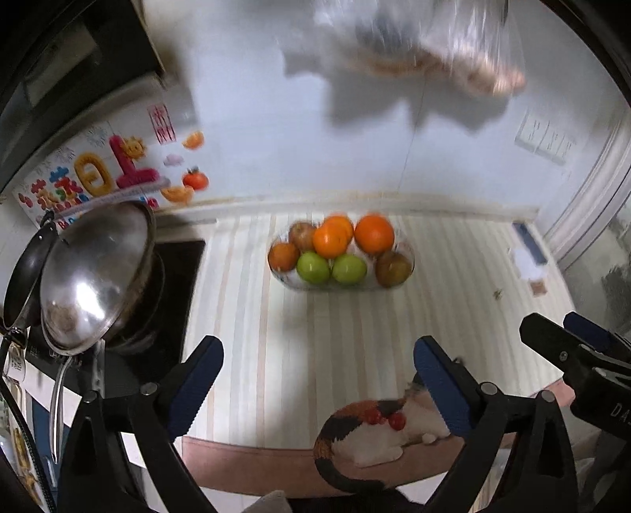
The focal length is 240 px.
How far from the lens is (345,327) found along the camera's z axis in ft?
1.315

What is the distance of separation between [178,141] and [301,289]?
1.233 feet

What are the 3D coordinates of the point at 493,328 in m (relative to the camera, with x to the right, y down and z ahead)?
(0.361, 0.125, 0.388)

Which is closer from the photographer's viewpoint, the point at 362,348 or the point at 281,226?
the point at 362,348

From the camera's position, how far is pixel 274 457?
28.1cm

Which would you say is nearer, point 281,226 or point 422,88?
point 422,88

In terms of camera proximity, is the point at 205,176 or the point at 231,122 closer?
the point at 231,122

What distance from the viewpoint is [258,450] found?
0.938 feet

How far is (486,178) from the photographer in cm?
46.2

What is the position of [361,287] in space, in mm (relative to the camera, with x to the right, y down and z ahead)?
(80, 36, 439)

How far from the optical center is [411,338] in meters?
0.387

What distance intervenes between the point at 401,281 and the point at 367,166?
0.240m

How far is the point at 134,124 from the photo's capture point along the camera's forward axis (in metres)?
0.301

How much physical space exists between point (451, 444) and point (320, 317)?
33.2 cm

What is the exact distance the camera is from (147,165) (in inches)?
15.35

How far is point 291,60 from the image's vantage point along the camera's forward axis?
266 mm

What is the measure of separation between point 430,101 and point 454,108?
0.055 m

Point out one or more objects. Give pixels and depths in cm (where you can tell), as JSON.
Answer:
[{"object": "glass fruit bowl", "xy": [407, 256]}, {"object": "black stove", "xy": [177, 292], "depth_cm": 42.6}, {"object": "steel wok lid", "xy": [94, 276]}]
